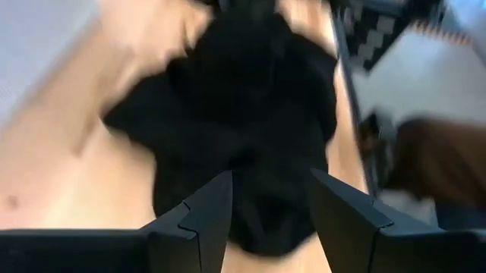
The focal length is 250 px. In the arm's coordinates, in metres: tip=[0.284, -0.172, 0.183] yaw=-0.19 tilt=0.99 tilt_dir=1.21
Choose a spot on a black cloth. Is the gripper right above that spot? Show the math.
Black cloth: pixel (250, 114)
Where the gripper would land: (209, 258)
Error right in the image ≈ 0.030 m
Error up in the image ≈ 0.155 m
Image right, in the arm's axes = (cos(yaw), sin(yaw)) = (cos(-0.19), sin(-0.19)) = (0.982, -0.189)
Image up, in the arm's axes = (-sin(yaw), cos(yaw)) = (0.189, 0.982)
Move = error right × image right + error up × image up = 0.030 × (0.982, -0.189) + 0.155 × (0.189, 0.982) = (0.059, 0.147) m
New position = tip + move = (0.284, -0.172) + (0.059, 0.147) = (0.343, -0.025) m
Distance to move = √(0.059² + 0.147²) = 0.158 m
Lined up (within 0.02 m)? 0.158 ≥ 0.02, so no
